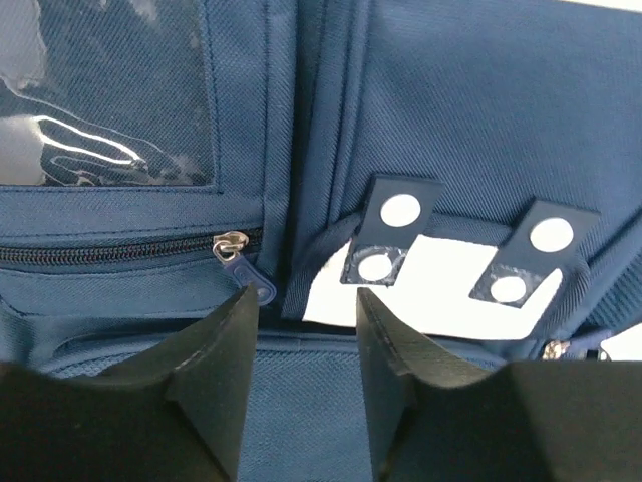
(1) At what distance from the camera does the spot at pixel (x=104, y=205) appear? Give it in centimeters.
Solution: 14.1 cm
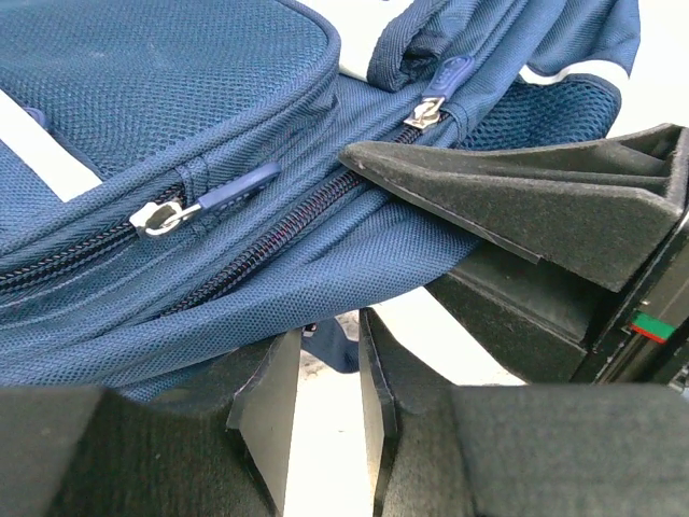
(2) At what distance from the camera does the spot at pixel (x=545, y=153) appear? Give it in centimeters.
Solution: 13.1 cm
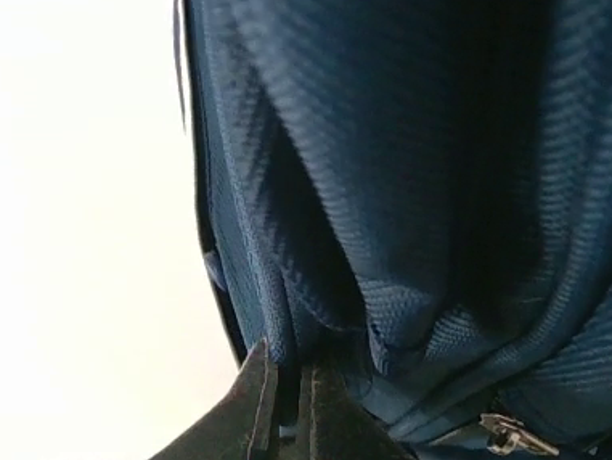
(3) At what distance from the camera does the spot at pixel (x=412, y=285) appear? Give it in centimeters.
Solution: 10.6 cm
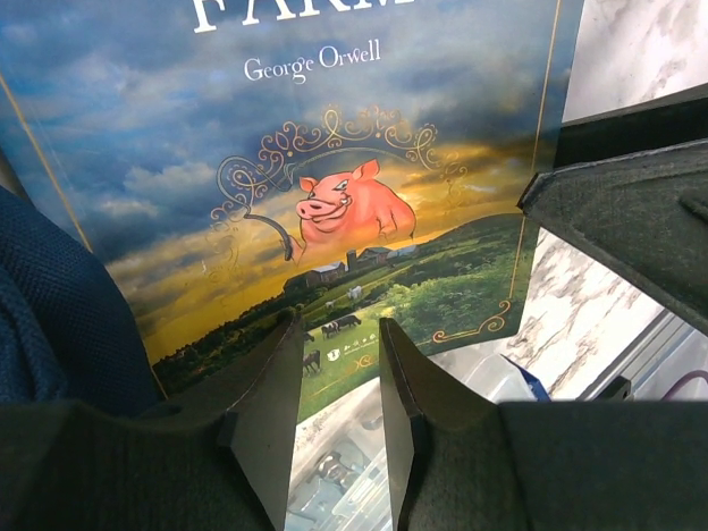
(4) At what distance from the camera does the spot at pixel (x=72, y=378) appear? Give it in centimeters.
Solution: 10.6 cm
